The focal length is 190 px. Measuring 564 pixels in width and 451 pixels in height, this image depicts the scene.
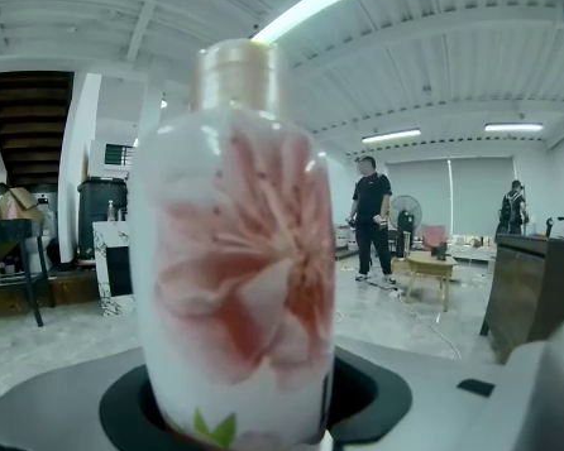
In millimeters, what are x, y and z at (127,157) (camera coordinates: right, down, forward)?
(-5728, -2775, 5738)

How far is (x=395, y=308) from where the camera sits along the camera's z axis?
5.384 ft

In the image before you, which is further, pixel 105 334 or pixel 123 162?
pixel 123 162

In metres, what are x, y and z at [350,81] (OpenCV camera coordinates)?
(1.091, -2.225, 2.576)

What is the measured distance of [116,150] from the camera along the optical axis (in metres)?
5.442

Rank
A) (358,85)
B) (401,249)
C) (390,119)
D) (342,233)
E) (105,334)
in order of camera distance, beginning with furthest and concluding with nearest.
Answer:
1. (342,233)
2. (401,249)
3. (390,119)
4. (358,85)
5. (105,334)

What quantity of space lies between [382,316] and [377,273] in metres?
1.616

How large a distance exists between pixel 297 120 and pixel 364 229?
269.4cm

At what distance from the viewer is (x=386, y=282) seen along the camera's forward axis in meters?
2.453

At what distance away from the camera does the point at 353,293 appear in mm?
2063

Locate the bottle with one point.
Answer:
(242, 269)

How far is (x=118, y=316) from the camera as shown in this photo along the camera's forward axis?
114.8cm

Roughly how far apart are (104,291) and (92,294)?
1.582 feet

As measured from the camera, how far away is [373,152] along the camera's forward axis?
5.386 m

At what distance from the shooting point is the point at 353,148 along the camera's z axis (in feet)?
17.405

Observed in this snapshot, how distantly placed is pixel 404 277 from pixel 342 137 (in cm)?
340.8

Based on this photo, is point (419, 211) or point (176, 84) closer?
point (176, 84)

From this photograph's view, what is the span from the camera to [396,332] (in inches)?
47.77
